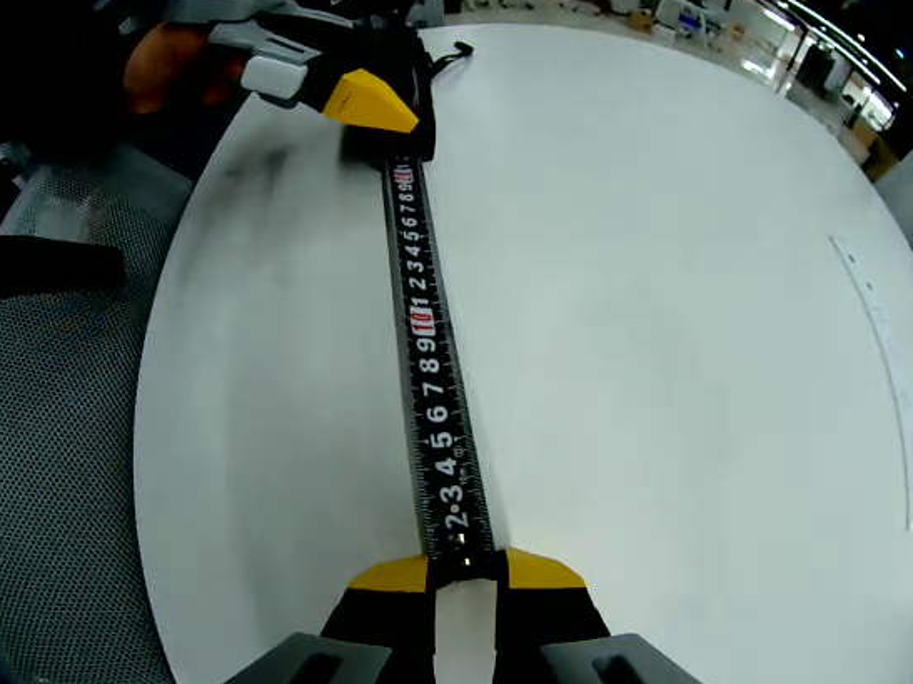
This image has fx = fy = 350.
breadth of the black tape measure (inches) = 0.8
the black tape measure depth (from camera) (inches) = 4.6
